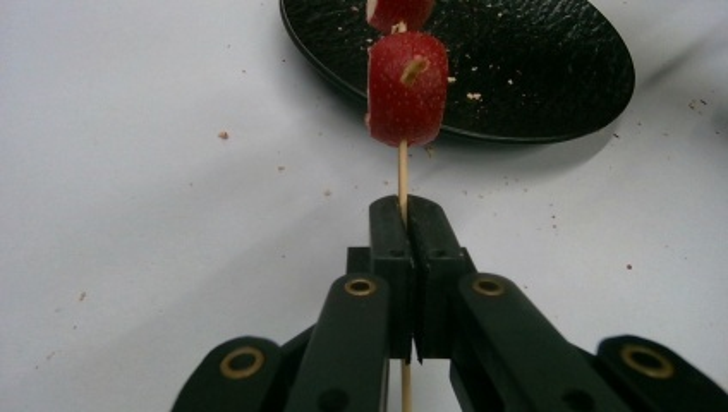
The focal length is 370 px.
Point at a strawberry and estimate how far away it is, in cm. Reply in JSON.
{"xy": [407, 55], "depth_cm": 8.2}
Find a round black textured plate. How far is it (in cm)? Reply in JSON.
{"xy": [541, 69], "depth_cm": 22.0}
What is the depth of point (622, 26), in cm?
28.9
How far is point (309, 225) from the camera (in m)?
0.151
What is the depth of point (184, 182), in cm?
15.4
